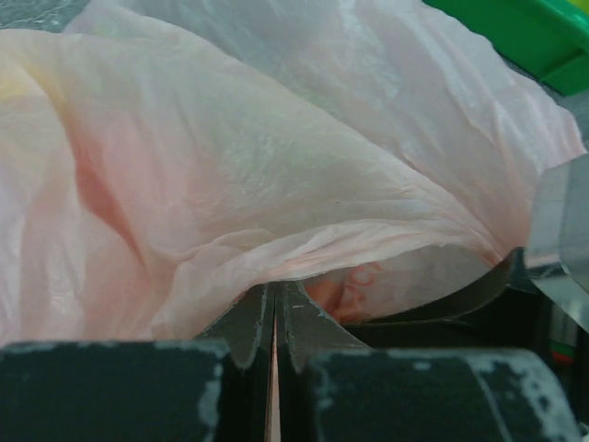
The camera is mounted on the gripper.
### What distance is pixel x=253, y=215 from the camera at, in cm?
16.8 cm.

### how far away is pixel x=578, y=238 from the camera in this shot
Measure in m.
0.092 m.

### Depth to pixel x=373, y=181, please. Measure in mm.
171 mm.

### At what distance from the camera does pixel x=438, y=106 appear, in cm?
20.8 cm.

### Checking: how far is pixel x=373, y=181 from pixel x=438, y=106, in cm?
6.9 cm.

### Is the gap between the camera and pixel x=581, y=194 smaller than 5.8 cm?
No.

